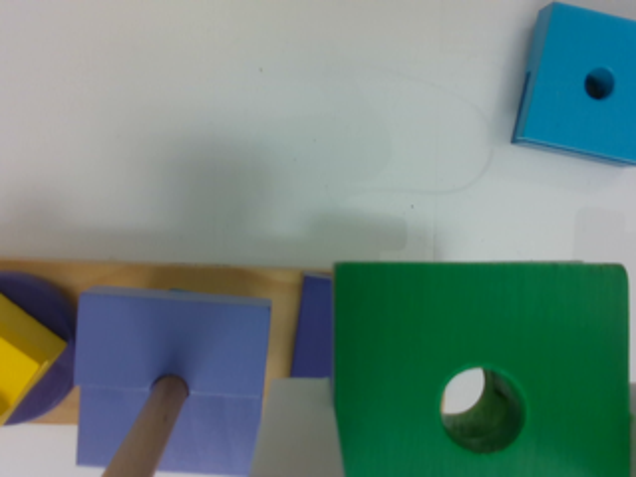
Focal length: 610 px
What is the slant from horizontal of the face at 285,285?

4 degrees

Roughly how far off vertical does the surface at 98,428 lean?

74 degrees

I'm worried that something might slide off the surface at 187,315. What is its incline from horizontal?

3 degrees

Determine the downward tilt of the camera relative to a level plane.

85 degrees

